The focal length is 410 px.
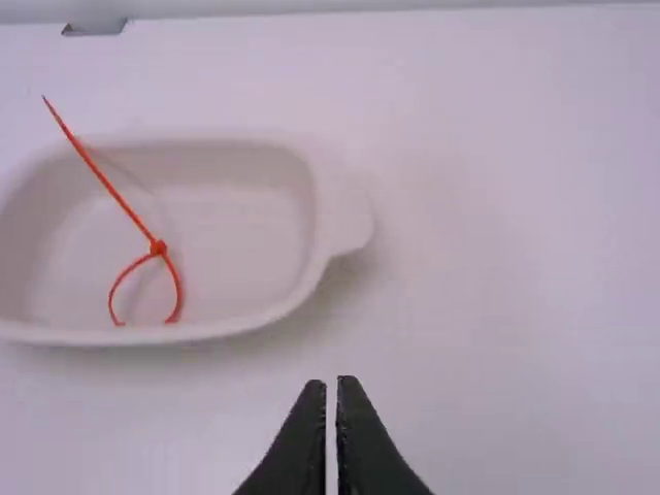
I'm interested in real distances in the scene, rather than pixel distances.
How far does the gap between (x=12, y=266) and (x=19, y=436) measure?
0.092 meters

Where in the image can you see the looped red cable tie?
[157, 248]

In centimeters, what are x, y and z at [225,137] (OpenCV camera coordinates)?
(-6.8, -7.4, 25.9)

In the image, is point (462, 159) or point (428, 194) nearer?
point (428, 194)

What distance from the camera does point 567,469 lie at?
177 millimetres

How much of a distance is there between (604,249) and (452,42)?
0.261m

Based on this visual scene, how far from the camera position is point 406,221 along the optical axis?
0.863ft

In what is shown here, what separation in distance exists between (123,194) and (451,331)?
228 mm

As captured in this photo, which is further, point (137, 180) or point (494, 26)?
point (494, 26)

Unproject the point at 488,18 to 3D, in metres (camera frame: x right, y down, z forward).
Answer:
(0.169, -0.253, 0.432)

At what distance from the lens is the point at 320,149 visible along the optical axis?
0.308 metres

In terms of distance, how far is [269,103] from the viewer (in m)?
0.343

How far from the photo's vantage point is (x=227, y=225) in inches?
10.23

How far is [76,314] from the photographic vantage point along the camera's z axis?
0.224 m

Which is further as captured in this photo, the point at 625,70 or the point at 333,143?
the point at 625,70

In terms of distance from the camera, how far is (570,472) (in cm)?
17.7

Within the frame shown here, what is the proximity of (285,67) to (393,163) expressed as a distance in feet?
0.531

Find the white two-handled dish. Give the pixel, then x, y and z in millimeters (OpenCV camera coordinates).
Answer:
(351, 222), at (11, -17, 224)

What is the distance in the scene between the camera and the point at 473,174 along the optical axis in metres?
0.288
